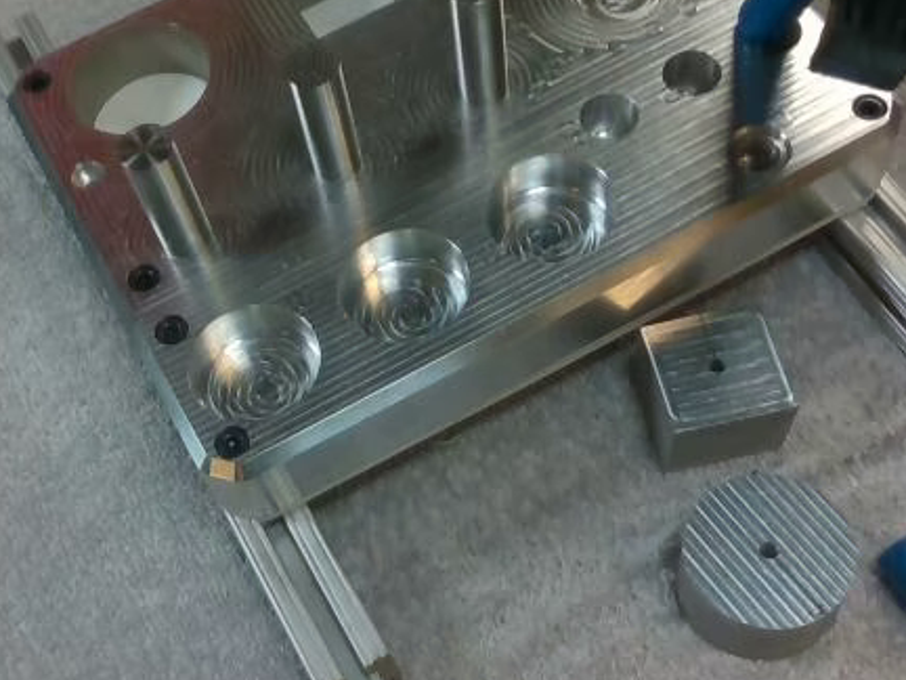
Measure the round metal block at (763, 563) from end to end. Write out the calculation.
Physical span ≈ 5.4 cm
Endpoints: (721, 649), (803, 485)
Apparent span = √((803 - 721)² + (649 - 485)²) = 183 px
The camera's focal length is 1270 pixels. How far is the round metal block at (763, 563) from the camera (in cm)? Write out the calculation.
Distance = focal length · physical span / apparent span = 1270 · 5.4 / 183 = 37.5 cm
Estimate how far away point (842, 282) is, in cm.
44.0
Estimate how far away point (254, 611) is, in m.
0.412
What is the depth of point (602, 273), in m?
0.386
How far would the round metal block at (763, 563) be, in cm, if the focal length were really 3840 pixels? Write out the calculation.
Distance = focal length · physical span / apparent span = 3840 · 5.4 / 183 = 113.3 cm
